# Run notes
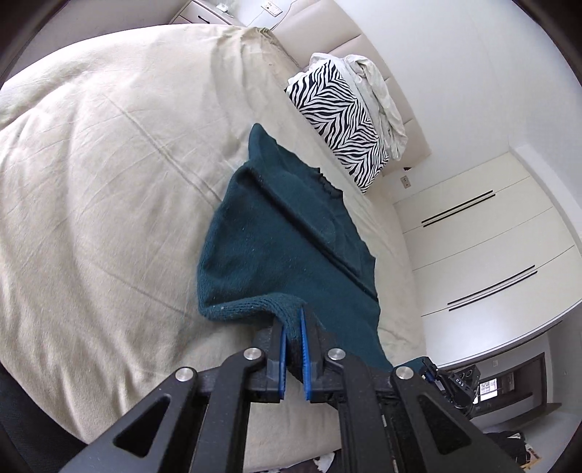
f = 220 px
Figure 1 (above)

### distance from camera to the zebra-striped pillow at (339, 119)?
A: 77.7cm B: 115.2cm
A

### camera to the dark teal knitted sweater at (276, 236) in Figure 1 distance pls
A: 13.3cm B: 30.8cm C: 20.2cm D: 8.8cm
B

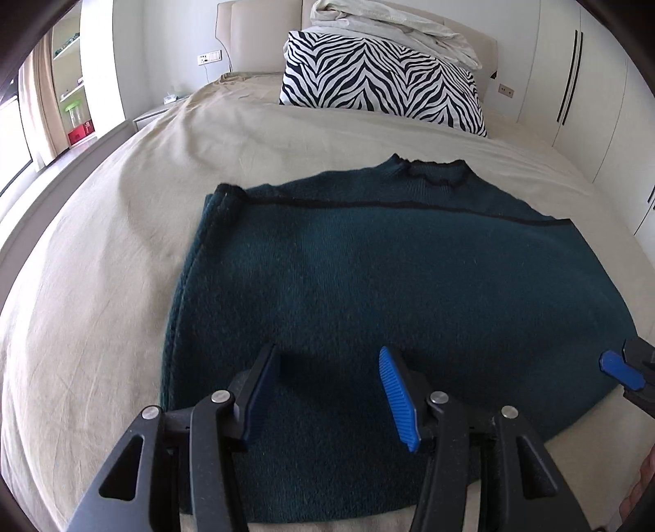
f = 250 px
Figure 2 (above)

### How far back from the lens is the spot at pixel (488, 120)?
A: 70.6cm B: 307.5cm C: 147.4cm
A

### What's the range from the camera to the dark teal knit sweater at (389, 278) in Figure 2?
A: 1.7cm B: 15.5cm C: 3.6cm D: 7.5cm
B

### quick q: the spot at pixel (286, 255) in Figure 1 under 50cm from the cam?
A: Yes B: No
A

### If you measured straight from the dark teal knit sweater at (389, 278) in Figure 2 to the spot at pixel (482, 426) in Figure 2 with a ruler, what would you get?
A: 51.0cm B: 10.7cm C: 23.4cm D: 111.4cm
B

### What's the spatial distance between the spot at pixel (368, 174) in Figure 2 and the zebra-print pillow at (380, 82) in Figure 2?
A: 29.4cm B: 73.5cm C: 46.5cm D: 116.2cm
C

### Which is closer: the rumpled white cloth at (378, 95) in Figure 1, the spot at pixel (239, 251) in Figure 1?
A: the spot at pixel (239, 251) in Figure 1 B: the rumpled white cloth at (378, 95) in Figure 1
A

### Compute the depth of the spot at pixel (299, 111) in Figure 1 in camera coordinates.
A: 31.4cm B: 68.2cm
B

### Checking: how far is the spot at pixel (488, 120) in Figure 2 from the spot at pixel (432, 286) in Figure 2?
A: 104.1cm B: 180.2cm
A

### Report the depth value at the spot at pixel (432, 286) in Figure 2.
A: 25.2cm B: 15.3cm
B

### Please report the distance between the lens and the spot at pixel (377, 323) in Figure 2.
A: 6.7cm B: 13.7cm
B

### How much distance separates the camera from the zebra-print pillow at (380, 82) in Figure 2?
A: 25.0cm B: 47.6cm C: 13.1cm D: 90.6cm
B

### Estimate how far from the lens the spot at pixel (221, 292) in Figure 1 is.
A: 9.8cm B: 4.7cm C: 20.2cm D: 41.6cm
C

